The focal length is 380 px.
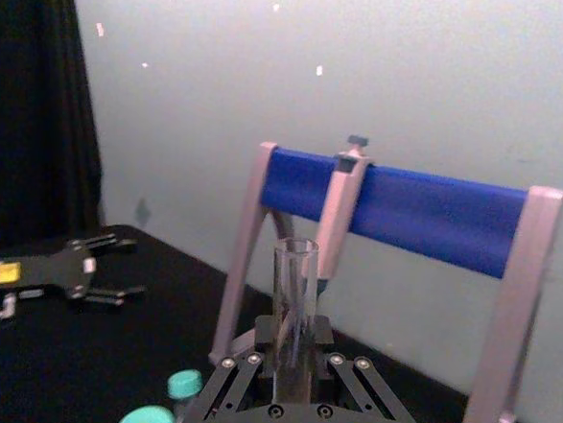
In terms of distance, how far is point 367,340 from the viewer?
52.7cm

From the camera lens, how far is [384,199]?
0.345 metres

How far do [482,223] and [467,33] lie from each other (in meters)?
0.209

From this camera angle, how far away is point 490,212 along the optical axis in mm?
287

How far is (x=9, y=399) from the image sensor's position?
0.391m

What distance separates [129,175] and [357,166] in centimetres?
67.8

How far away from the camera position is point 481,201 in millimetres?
291

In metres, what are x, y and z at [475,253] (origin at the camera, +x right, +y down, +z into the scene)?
(0.149, 0.033, 0.293)

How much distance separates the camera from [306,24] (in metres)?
0.494

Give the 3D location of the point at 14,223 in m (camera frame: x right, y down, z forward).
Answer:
(-0.651, 0.028, 0.903)

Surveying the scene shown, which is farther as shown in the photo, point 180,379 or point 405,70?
point 405,70

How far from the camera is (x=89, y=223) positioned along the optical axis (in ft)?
3.213

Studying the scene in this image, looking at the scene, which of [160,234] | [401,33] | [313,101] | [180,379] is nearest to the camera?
[180,379]

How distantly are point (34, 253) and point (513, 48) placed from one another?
0.832 meters

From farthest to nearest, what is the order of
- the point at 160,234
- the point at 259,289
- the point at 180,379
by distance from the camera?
the point at 160,234 > the point at 259,289 > the point at 180,379

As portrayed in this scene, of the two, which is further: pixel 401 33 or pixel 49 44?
pixel 49 44

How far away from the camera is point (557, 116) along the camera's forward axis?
1.127 ft

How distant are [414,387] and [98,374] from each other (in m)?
0.372

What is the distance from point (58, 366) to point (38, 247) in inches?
15.99

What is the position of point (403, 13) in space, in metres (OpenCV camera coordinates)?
(0.134, -0.218, 0.412)

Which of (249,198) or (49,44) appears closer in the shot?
(249,198)

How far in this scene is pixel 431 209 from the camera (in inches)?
12.49

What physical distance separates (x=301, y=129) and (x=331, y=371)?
43.7 centimetres
